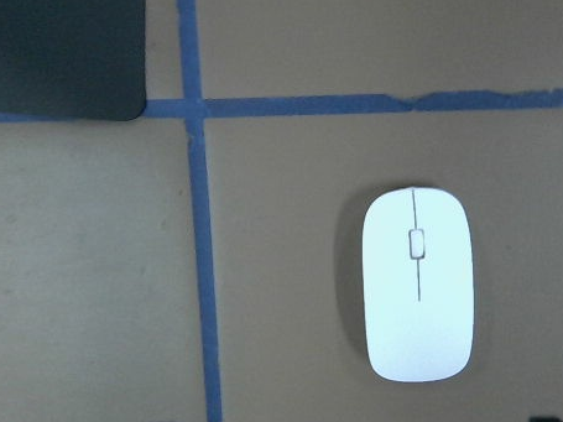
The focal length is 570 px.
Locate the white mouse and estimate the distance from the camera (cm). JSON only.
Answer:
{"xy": [416, 285], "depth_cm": 30.6}

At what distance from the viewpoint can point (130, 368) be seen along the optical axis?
35.4cm

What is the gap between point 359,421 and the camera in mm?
346

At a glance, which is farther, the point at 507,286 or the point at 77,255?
the point at 77,255

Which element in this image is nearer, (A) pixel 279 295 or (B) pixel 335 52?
(B) pixel 335 52

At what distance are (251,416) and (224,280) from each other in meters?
0.091

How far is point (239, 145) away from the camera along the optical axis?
312 millimetres

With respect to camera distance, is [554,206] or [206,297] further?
[206,297]

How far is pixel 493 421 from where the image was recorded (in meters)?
0.336

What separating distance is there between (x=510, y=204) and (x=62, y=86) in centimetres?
24.9

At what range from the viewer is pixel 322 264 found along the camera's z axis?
0.324m

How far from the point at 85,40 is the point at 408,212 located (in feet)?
0.630

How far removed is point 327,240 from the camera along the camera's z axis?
32.0 centimetres

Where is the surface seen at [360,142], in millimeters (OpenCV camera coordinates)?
(42, -36, 305)

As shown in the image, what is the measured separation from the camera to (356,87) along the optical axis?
298 mm

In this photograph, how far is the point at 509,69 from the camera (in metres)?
0.287

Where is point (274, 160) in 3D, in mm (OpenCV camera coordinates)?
(-4, -28, 312)

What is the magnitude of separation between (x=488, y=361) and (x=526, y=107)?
0.482 ft
